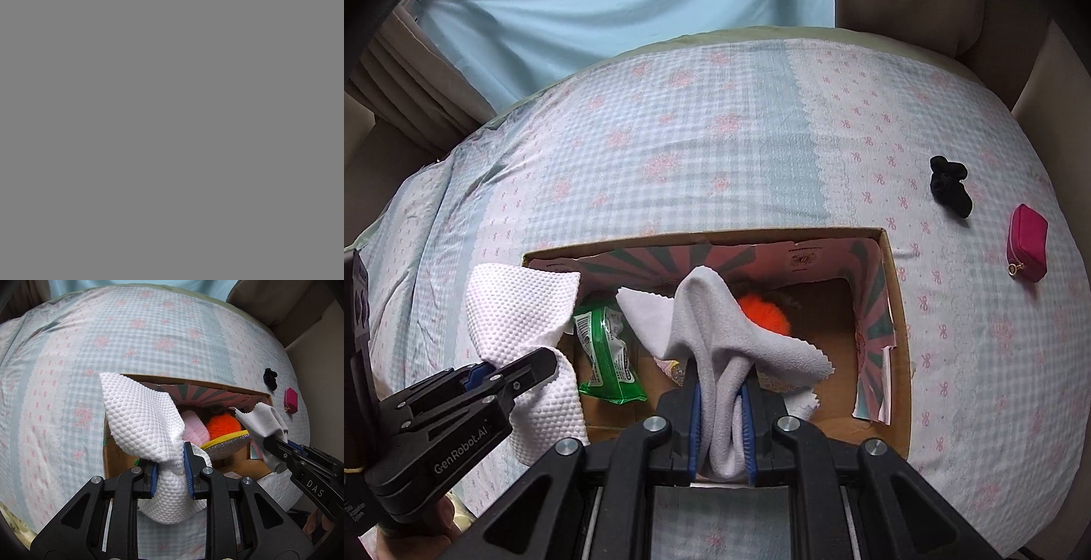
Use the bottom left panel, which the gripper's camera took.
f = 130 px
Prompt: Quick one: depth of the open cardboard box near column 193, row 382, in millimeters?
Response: I'd estimate 194 mm.

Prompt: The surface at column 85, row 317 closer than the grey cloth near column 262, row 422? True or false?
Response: False

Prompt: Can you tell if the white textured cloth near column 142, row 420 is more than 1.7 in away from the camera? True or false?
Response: True

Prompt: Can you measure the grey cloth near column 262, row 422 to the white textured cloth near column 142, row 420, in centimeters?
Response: Around 13.5 cm.

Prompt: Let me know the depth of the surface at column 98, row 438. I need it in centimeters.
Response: The surface at column 98, row 438 sits about 22.6 cm away.

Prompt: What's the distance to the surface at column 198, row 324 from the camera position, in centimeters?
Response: It's about 37.0 cm away.

